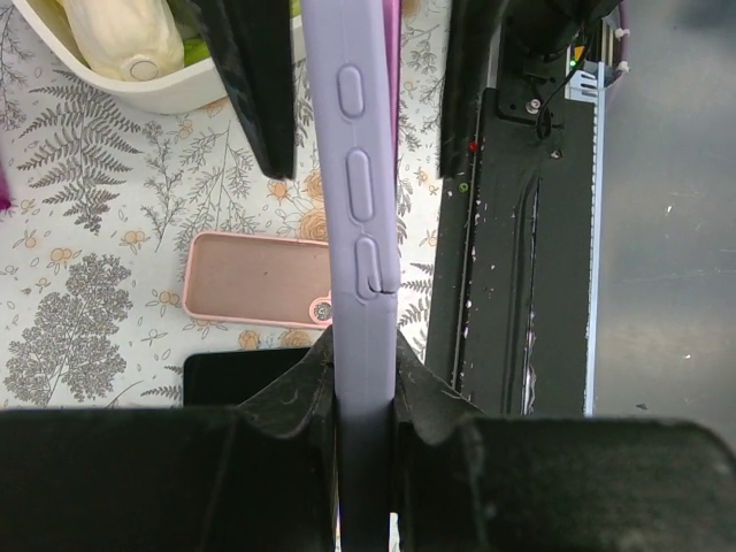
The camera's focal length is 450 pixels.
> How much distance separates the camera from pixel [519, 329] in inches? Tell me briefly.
Roughly 16.4 in.
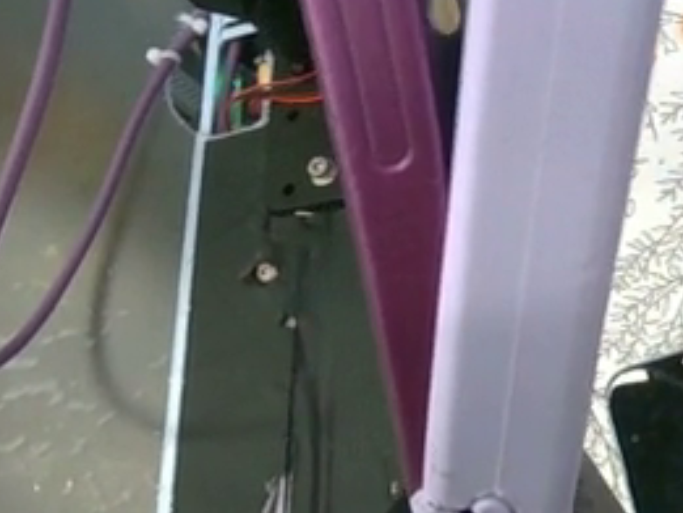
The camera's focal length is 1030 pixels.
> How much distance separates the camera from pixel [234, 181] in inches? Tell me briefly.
Roughly 20.7 in.
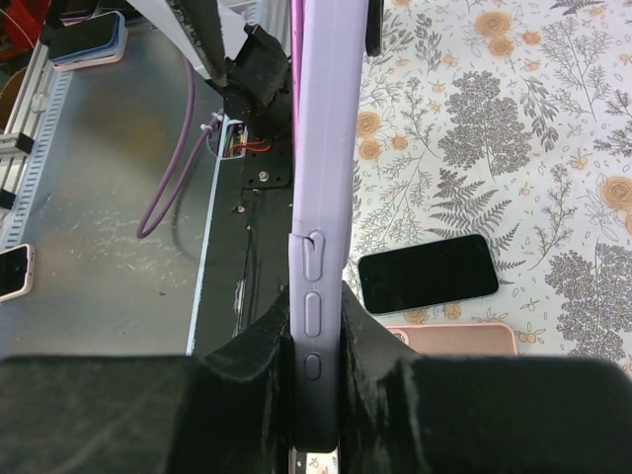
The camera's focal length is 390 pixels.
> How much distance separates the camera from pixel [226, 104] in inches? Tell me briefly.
Roughly 18.2 in.
